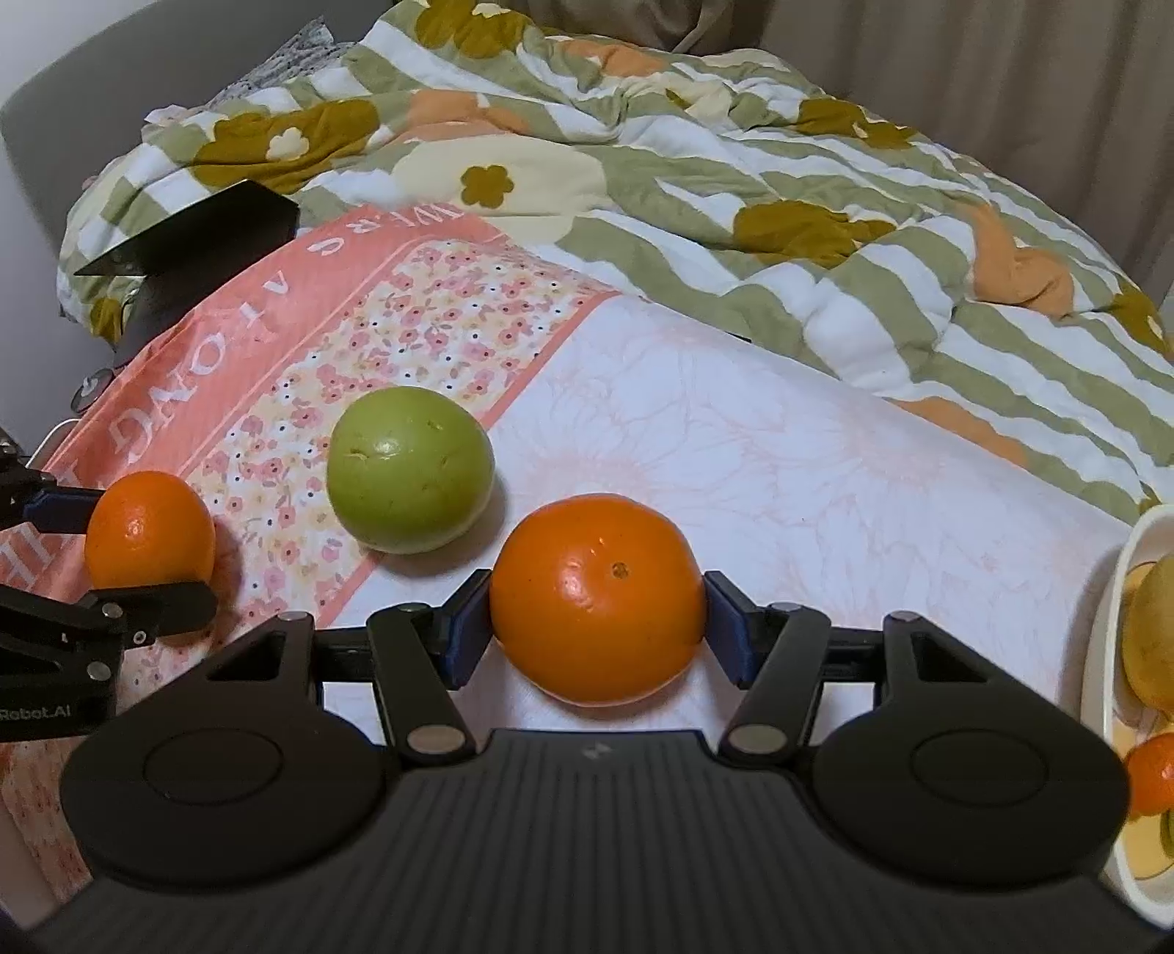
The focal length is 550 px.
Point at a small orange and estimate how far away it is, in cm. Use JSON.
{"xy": [596, 591], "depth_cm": 11.7}
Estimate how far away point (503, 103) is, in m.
0.699
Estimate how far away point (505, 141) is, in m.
0.618
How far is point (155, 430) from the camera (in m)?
0.211
